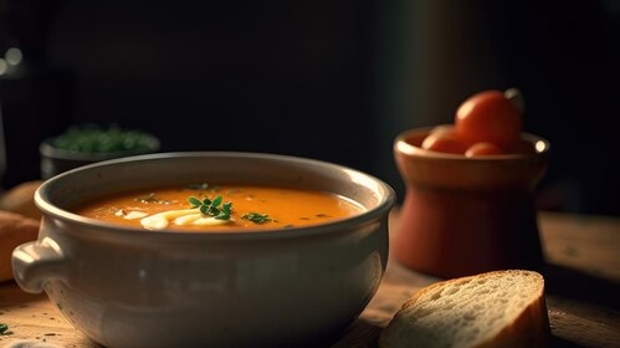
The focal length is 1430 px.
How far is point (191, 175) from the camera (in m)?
0.736
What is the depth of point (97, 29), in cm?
111.7
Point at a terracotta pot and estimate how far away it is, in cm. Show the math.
Pixel: (467, 209)
Endpoints: (401, 208), (534, 209)
Size in pixels = √((534 - 401)² + (209 - 208)²) = 133 px
Real size ≈ 7.0 cm
Depth = focal length · real size / size in pixels = 1430 · 7.0 / 133 = 75.3 cm
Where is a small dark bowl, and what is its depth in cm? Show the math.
Pixel: (81, 158)
Endpoints: (40, 162), (159, 147)
Size in pixels = √((159 - 40)² + (162 - 147)²) = 120 px
Real size ≈ 7.3 cm
Depth = focal length · real size / size in pixels = 1430 · 7.3 / 120 = 87.0 cm
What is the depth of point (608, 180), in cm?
106.5
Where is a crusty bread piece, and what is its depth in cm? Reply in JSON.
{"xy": [471, 333], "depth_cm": 61.0}
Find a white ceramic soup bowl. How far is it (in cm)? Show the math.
Pixel: (206, 267)
Endpoints: (13, 264), (385, 260)
Size in pixels = √((385 - 13)² + (264 - 260)²) = 372 px
Real size ≈ 16.1 cm
Depth = focal length · real size / size in pixels = 1430 · 16.1 / 372 = 61.9 cm
